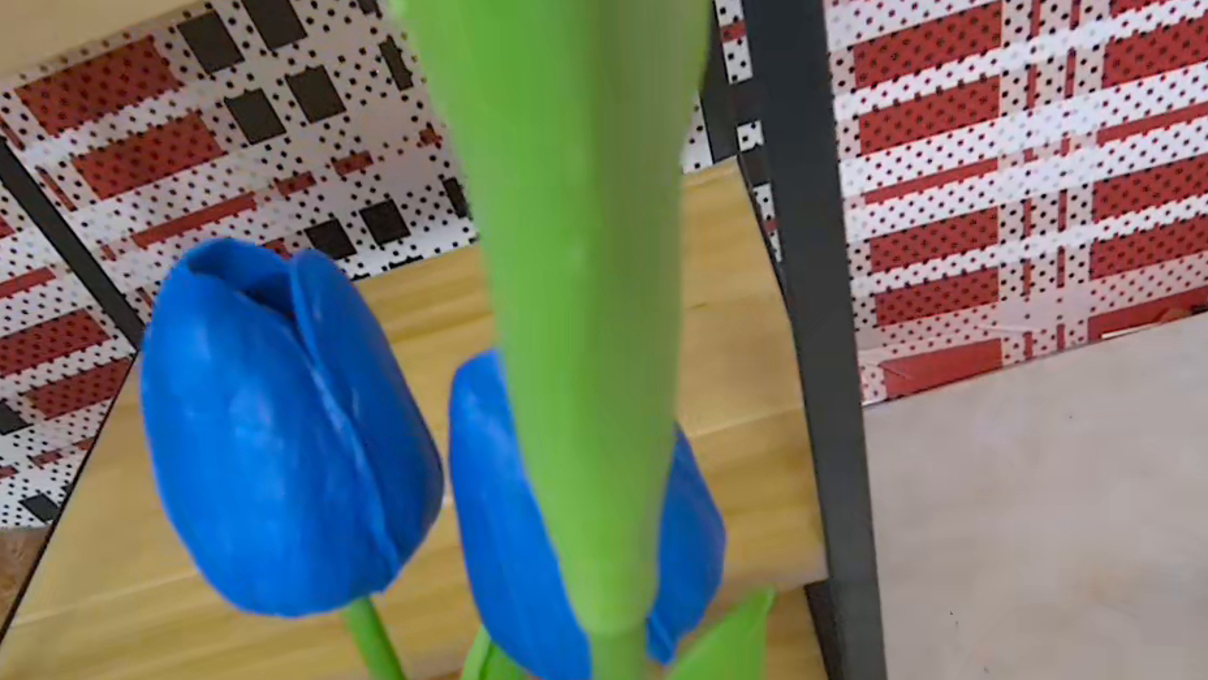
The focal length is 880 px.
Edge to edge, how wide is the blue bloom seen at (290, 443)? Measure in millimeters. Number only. 33
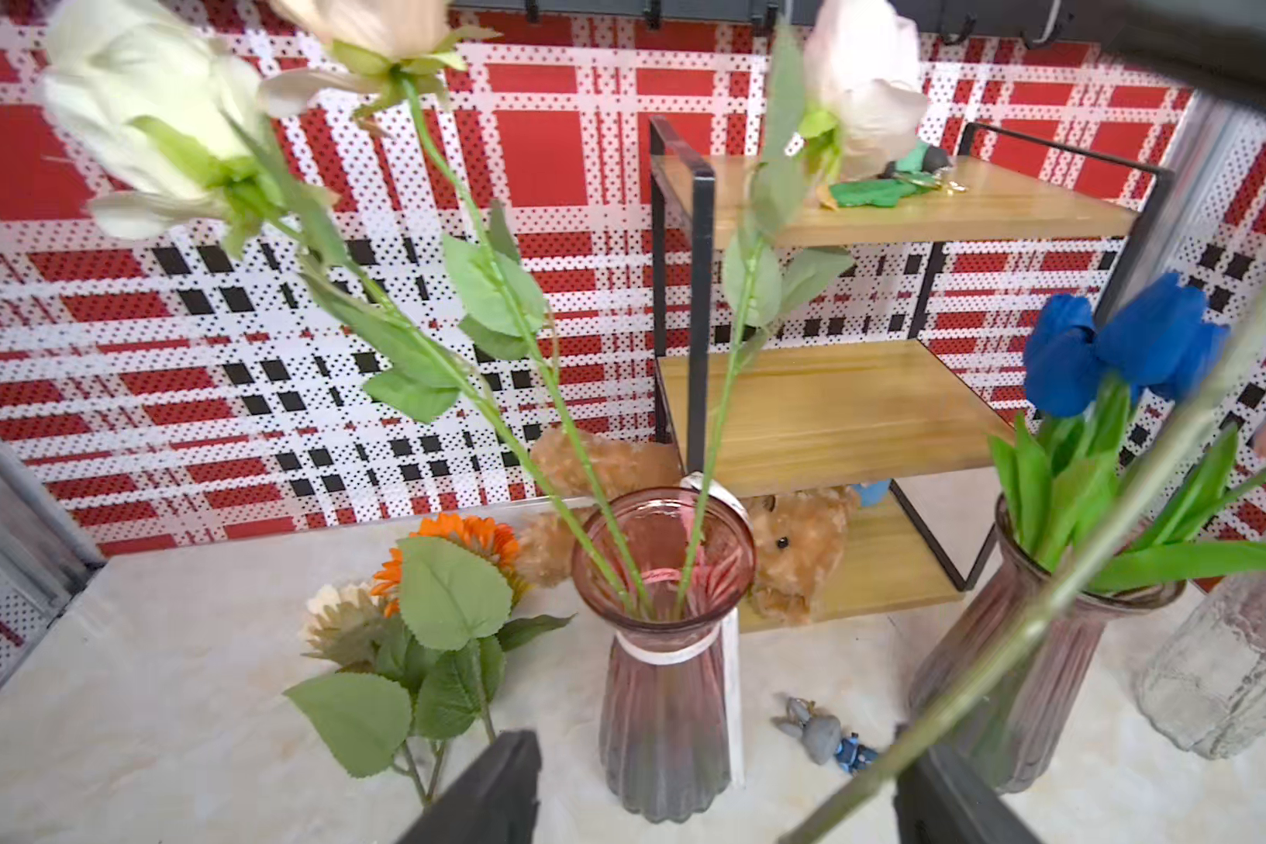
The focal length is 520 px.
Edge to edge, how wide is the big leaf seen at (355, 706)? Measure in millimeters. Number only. 67
